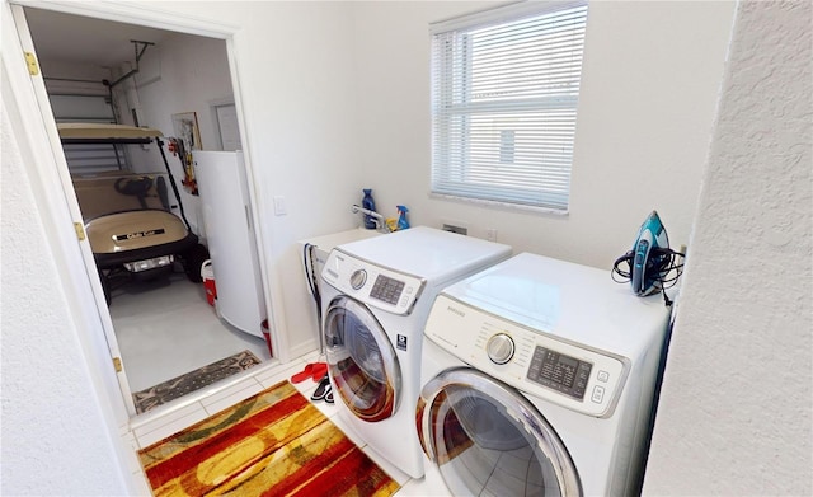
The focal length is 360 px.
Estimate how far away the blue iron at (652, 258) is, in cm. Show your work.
Edge pixels: (655, 210), (639, 295)
Real size across the view: about 29.3 cm
Apparent size = sqrt((655 - 639)^2 + (295 - 210)^2) = 86 px
Distance from the camera = focal length * real size / apparent size = 360 * 29.3 / 86 = 122.7 cm
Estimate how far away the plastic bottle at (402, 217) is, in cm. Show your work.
Edge pixels: (402, 205), (403, 229)
Real size across the view: about 16.8 cm
Apparent size = sqrt((403 - 402)^2 + (229 - 205)^2) = 24 px
Distance from the camera = focal length * real size / apparent size = 360 * 16.8 / 24 = 252.0 cm
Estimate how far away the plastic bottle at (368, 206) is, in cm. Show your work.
Edge pixels: (366, 188), (371, 229)
Real size across the view: about 31.1 cm
Apparent size = sqrt((371 - 366)^2 + (229 - 188)^2) = 41 px
Distance from the camera = focal length * real size / apparent size = 360 * 31.1 / 41 = 273.1 cm
